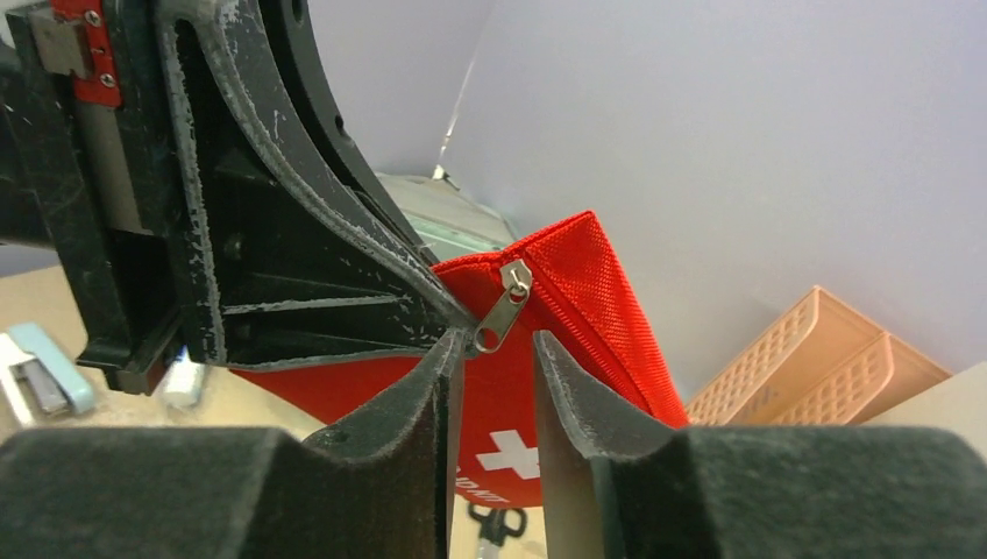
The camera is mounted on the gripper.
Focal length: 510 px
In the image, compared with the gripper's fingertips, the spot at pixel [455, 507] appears lower.
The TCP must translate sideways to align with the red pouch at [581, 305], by 2.5 cm right.
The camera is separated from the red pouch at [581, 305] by 15.2 cm.
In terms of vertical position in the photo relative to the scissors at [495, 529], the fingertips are further up.
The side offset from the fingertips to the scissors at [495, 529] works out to 0.6 cm left.
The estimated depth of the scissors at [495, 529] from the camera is 50.2 cm.
